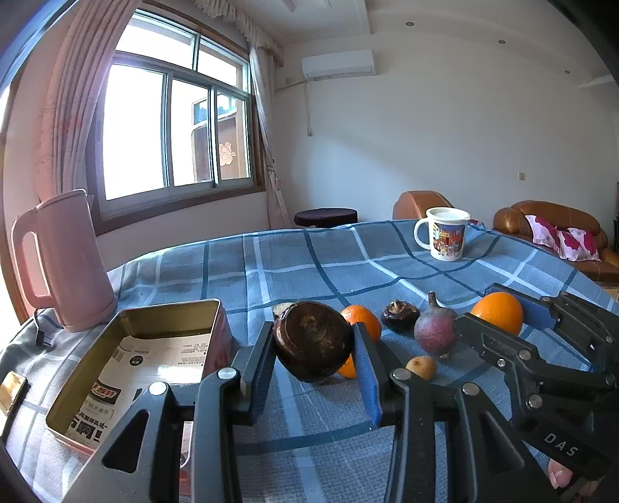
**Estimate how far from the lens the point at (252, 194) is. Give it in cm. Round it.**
222

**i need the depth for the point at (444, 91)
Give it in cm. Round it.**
176

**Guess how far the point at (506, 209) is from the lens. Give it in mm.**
1807

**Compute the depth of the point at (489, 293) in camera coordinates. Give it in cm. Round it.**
13

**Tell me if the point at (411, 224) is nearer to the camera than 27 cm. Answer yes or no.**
no

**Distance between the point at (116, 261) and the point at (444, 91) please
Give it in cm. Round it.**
320

